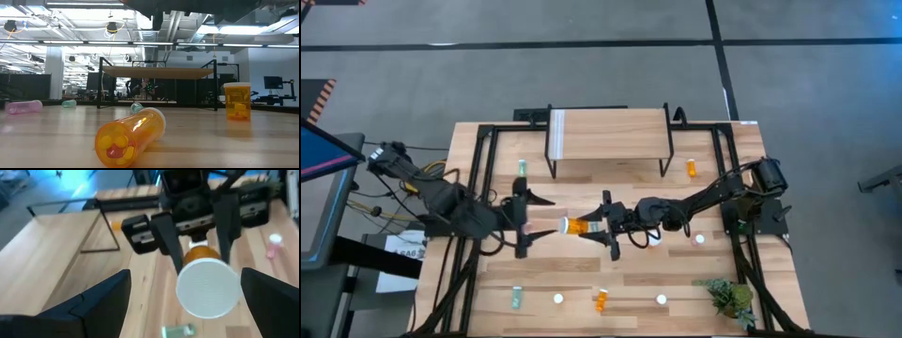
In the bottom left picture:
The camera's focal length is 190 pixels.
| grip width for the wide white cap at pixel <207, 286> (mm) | 44 |
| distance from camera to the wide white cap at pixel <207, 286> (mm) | 137 |
